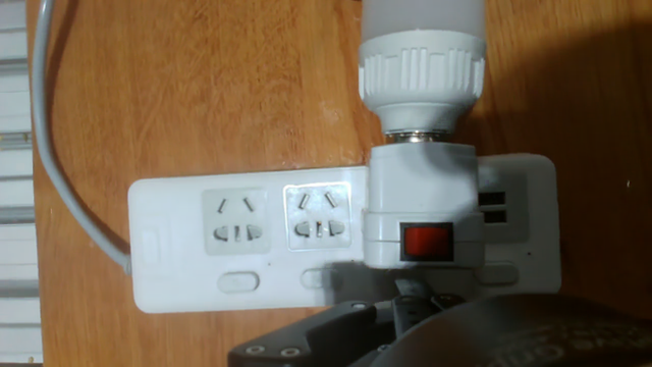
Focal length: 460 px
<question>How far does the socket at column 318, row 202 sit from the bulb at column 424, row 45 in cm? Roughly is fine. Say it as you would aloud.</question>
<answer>ten centimetres</answer>
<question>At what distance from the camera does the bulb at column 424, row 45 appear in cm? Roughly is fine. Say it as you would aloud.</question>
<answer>sixteen centimetres</answer>
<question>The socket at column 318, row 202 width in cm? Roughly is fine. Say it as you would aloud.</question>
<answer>three centimetres</answer>
